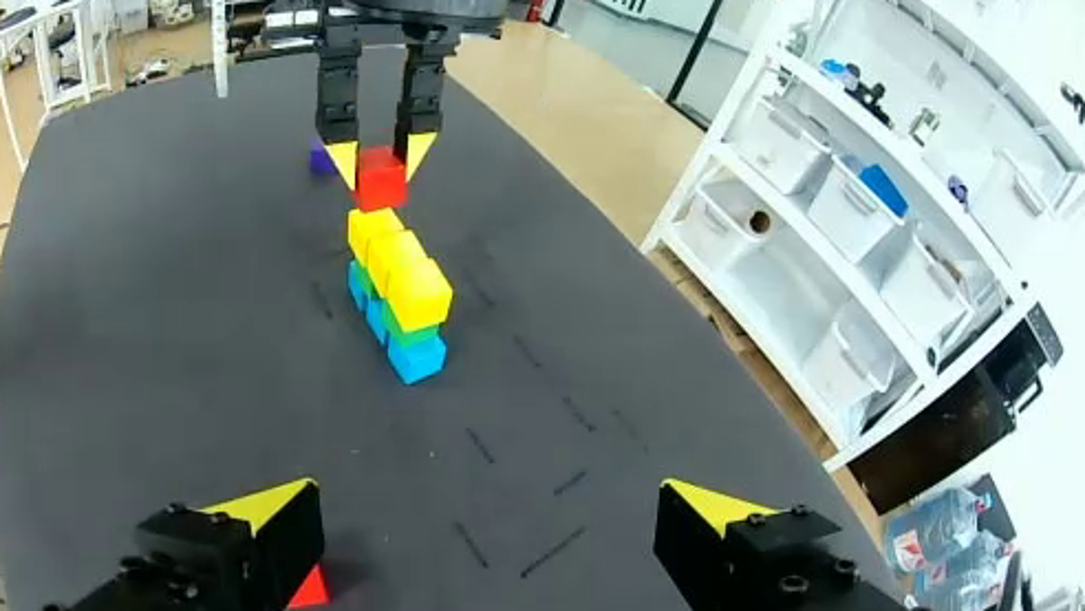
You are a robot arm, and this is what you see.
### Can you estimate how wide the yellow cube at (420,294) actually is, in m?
~0.041 m

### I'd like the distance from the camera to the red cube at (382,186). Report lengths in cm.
~27.5 cm

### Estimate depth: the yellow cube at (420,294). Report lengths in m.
~0.277 m

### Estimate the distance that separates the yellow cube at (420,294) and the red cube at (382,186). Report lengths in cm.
~7.3 cm

